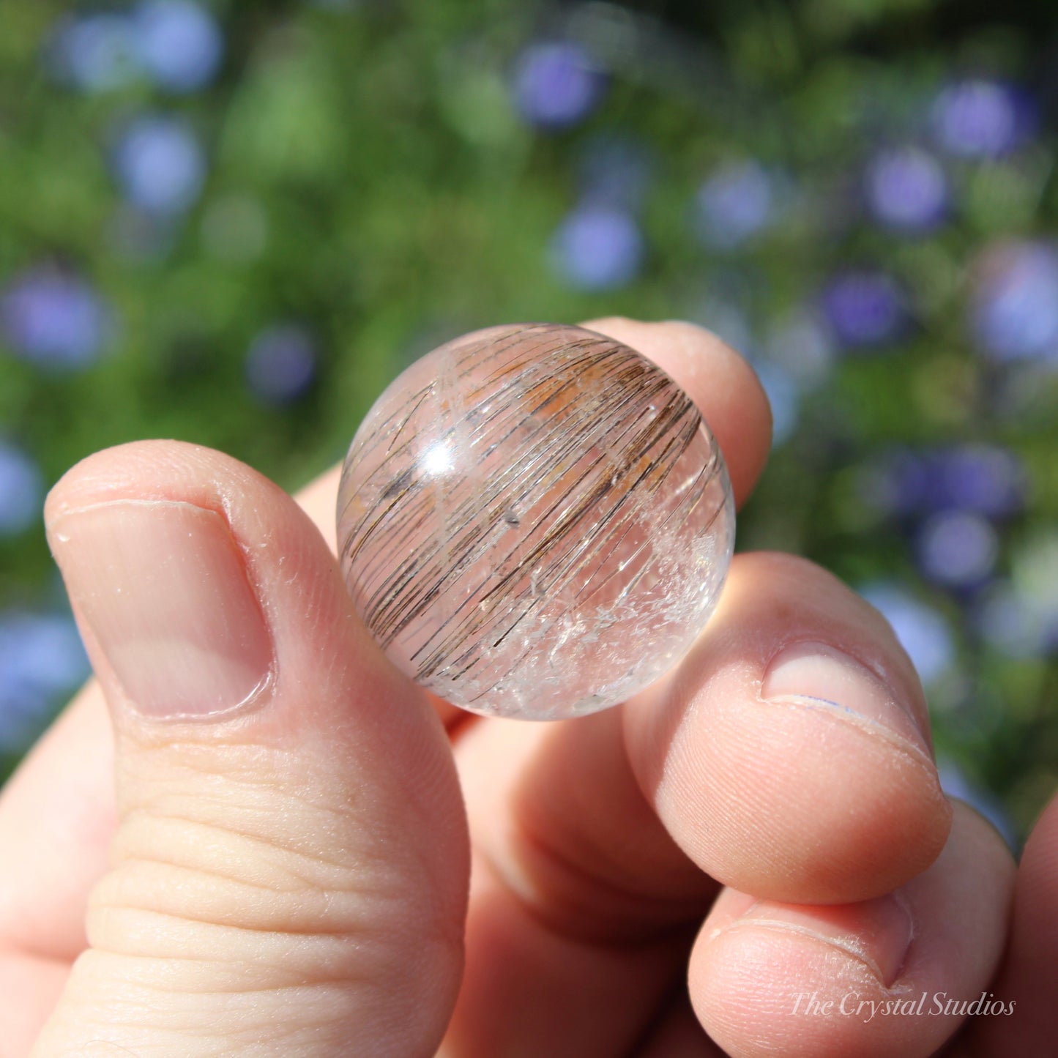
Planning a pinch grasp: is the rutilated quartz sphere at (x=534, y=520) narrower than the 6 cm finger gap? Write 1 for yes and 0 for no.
1
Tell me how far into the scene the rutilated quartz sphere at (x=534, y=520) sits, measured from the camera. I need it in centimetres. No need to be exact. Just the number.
11
